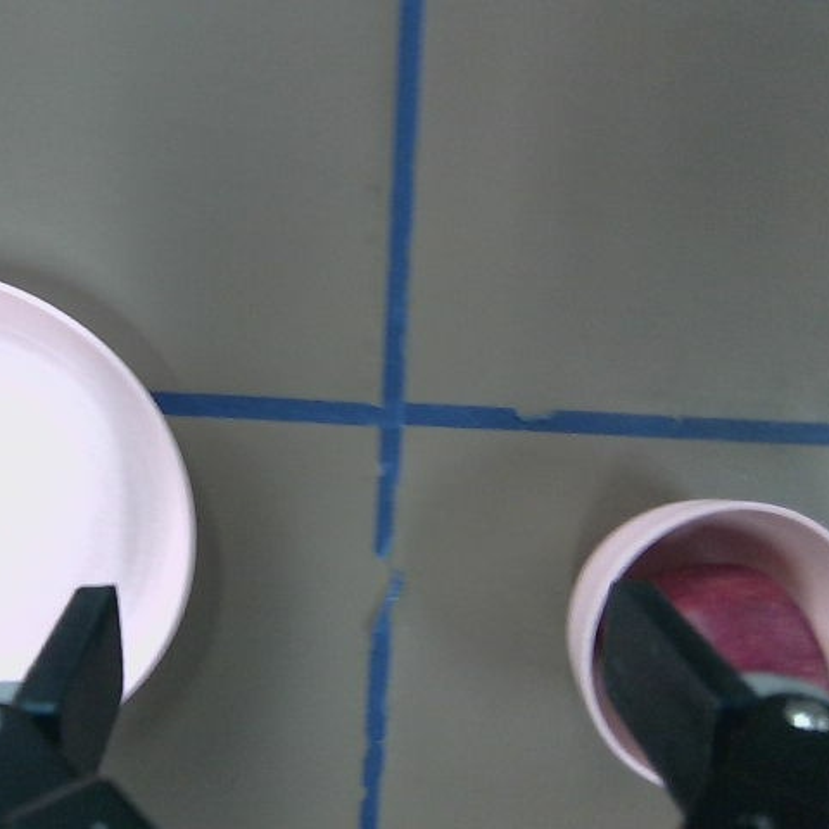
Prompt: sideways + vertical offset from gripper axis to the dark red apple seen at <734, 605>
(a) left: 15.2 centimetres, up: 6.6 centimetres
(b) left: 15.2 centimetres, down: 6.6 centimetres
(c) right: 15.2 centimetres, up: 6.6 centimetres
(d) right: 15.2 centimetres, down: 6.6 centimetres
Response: d

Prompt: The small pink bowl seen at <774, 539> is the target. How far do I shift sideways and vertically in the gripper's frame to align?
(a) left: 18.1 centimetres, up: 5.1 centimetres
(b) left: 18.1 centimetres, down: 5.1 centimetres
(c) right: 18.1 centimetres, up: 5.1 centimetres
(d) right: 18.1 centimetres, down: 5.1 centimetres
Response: d

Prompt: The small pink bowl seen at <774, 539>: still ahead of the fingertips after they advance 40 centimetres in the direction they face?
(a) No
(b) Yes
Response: a

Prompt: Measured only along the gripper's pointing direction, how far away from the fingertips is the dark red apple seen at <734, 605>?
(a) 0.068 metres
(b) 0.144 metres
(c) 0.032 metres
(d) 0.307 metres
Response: b

